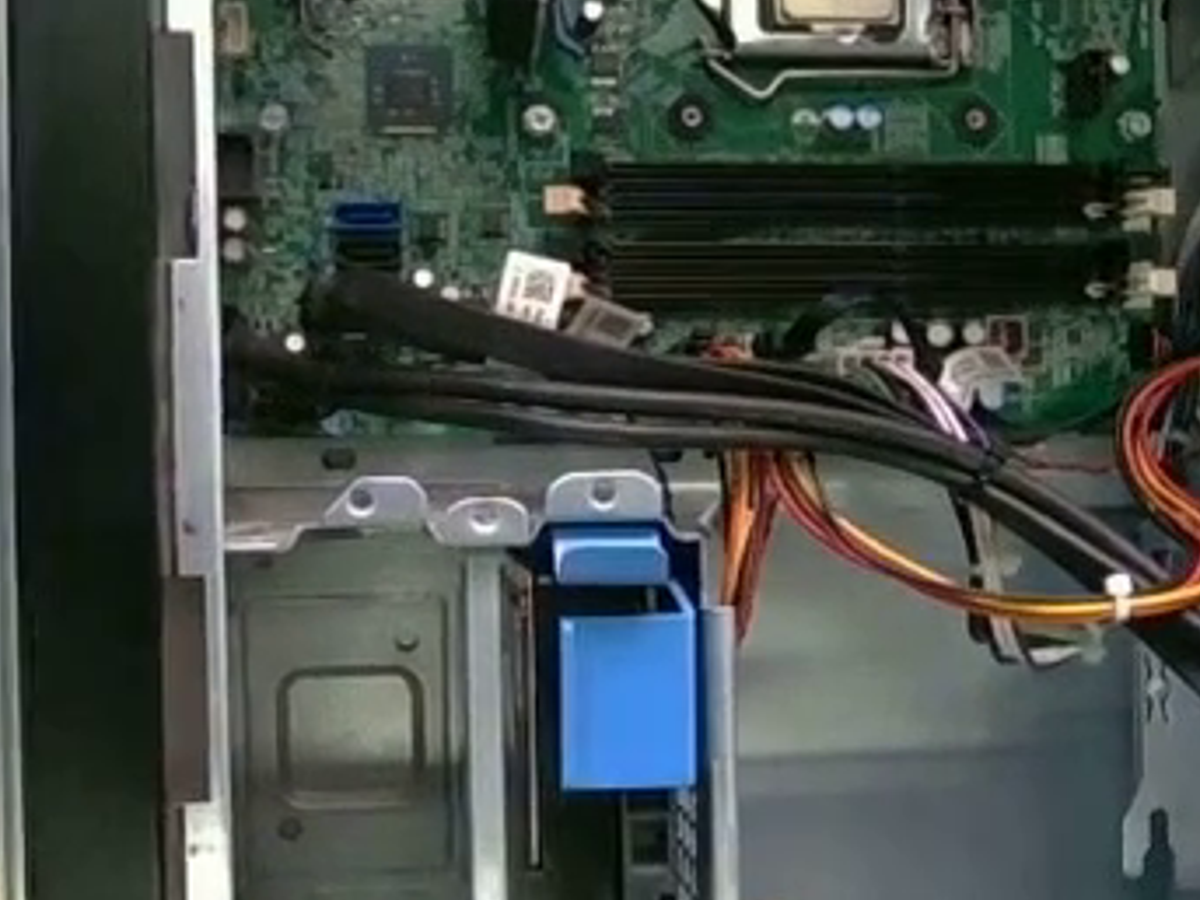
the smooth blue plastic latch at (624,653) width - 2 cm
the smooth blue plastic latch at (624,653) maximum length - 4 cm
